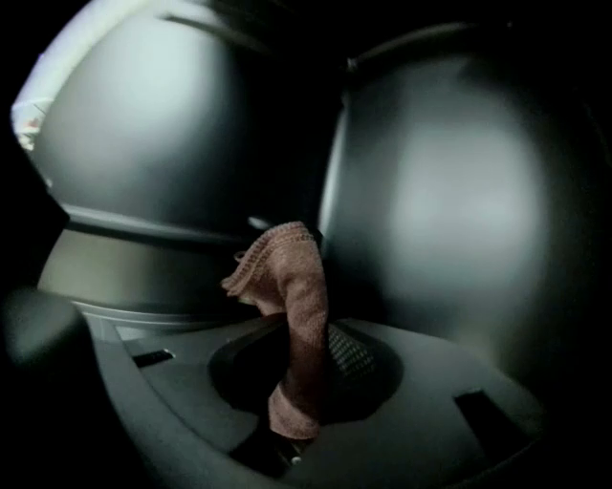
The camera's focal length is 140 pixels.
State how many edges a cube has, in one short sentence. A cube has twelve edges.
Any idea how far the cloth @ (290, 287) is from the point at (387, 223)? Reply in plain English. Estimated: 0.094 metres.
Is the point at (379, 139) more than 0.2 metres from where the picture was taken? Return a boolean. False
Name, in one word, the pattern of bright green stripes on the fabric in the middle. Unstriped
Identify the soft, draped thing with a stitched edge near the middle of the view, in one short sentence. It is a piece of reddish-brown cloth.
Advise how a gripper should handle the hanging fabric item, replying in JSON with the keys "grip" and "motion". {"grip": "pinch a fold of the fabric firmly between the fingers", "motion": "lift slowly so it doesn't snag or slip"}
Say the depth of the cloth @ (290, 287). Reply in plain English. 0.096 metres.
